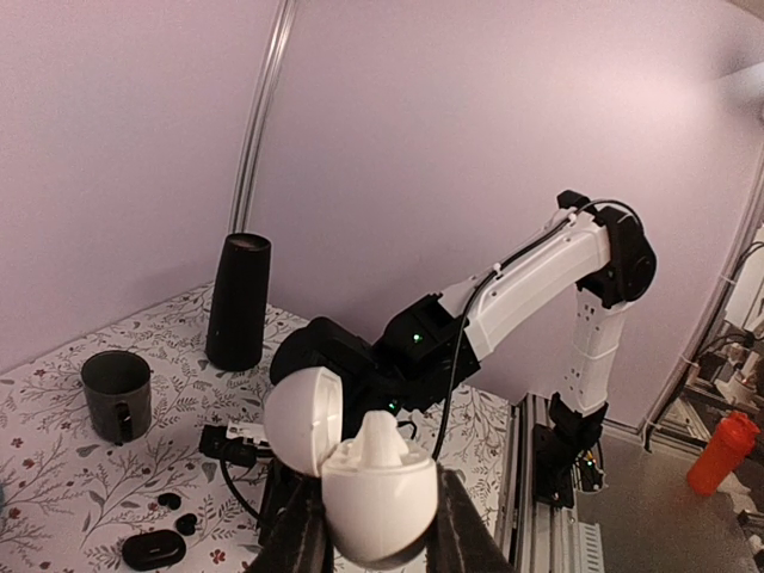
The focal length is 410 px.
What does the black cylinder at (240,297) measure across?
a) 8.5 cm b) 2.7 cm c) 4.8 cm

a) 8.5 cm

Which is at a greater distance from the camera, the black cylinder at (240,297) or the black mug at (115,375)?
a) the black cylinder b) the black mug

a) the black cylinder

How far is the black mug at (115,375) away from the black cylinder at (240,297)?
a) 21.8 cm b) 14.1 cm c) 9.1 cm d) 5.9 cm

a) 21.8 cm

